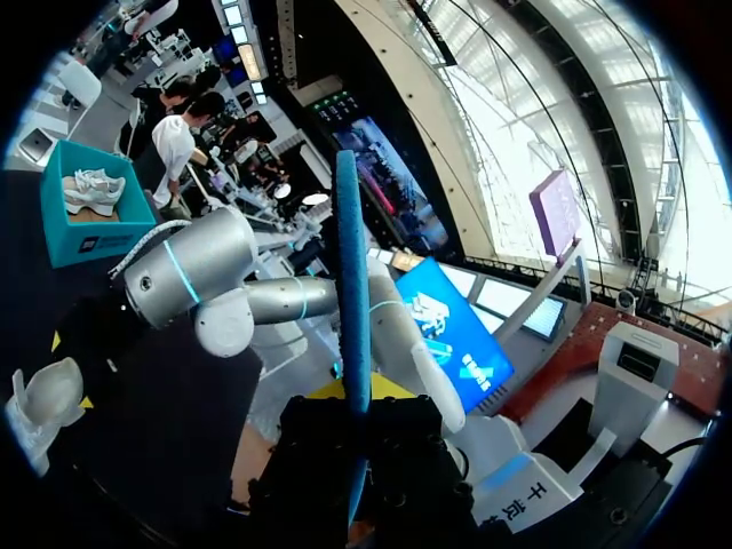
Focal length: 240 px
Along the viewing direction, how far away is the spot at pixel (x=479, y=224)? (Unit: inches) 218.0 in.
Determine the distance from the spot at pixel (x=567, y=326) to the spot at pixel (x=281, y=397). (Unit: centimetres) 321.2 cm.
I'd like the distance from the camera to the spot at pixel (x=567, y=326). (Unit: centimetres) 199.0 cm.
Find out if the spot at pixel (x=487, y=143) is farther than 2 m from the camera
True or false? True.
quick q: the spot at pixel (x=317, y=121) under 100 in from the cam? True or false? False.
